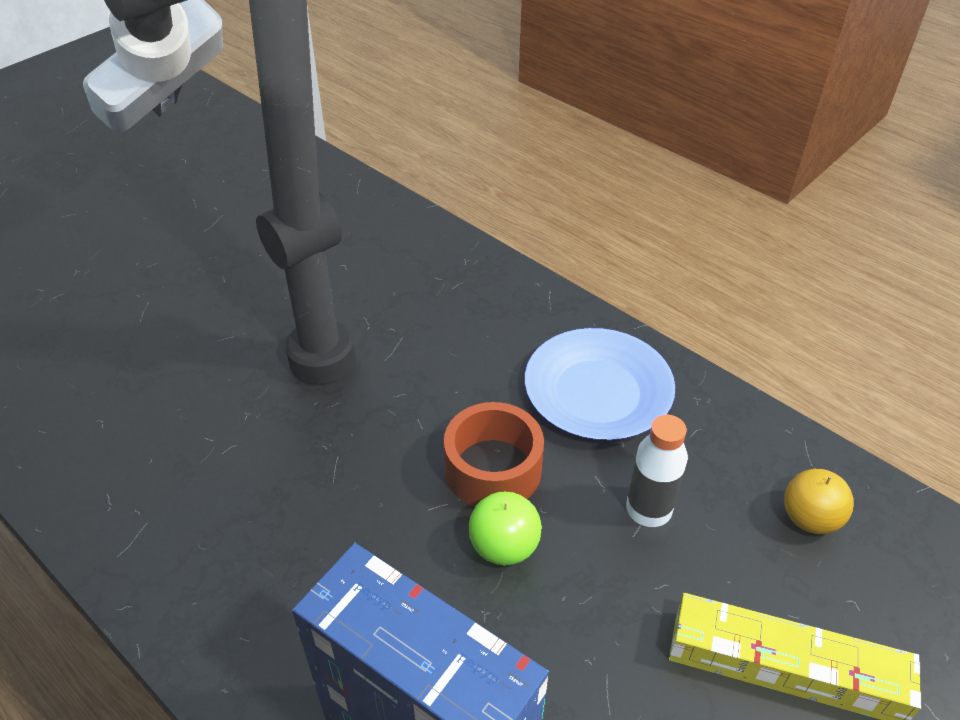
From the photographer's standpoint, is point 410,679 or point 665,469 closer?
point 410,679

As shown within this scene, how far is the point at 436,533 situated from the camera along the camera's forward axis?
0.846 metres

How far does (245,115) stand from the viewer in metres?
1.350

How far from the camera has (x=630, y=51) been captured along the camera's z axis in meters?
2.316

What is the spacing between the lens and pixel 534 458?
847 mm

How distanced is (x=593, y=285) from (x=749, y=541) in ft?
4.070

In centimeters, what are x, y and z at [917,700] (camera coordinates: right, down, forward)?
(34.2, 26.6, 69.9)

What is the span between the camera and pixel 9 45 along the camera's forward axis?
4.712 ft

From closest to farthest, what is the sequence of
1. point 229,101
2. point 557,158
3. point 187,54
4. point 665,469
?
point 665,469 < point 187,54 < point 229,101 < point 557,158

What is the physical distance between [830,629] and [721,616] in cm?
11.1

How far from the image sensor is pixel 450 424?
0.875 meters

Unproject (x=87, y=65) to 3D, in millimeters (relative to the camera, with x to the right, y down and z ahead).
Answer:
(-637, -478, 1452)

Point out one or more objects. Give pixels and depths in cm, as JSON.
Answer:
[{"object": "box", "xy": [796, 659], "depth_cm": 72.2}]

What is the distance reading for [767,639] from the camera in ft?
2.407

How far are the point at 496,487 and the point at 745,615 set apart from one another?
244 millimetres

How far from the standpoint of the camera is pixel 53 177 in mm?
1239

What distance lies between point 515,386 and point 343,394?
0.186 m

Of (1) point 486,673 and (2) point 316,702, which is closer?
(1) point 486,673
